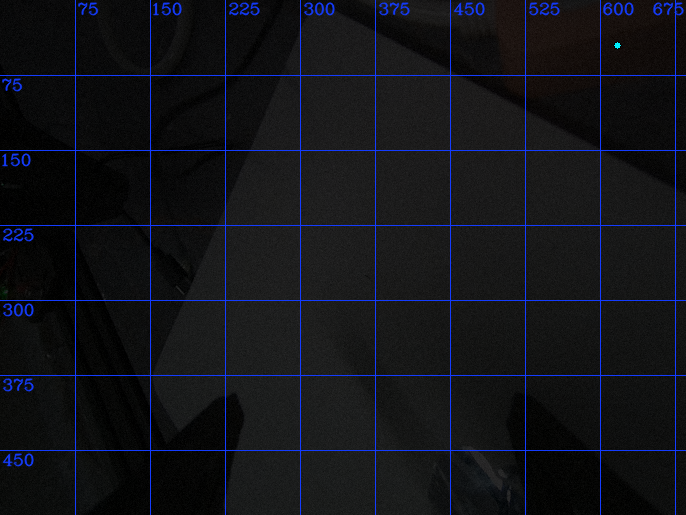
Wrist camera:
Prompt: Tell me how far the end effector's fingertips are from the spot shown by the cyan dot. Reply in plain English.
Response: Something like 11.3 centimetres.

